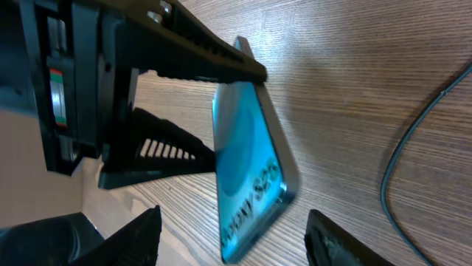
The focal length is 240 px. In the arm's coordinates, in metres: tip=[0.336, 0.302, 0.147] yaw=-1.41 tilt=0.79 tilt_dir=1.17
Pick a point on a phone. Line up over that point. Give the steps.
Phone: at (258, 178)
Where the gripper would land: (242, 216)
Error right in the image ≈ 0.008 m
Error up in the image ≈ 0.018 m
Image right, in the arm's axes = (cos(yaw), sin(yaw)) = (cos(-1.41), sin(-1.41)) = (0.160, -0.987)
Image up, in the arm's axes = (-sin(yaw), cos(yaw)) = (0.987, 0.160)
Move = error right * image right + error up * image up = 0.008 * (0.160, -0.987) + 0.018 * (0.987, 0.160) = (0.019, -0.005) m
New position = tip + move = (0.336, 0.302) + (0.019, -0.005) = (0.355, 0.297) m
Length of the move = sqrt(0.019^2 + (-0.005)^2) = 0.01965 m
Lined up already (within 0.02 m)? 0.01965 < 0.02, so yes
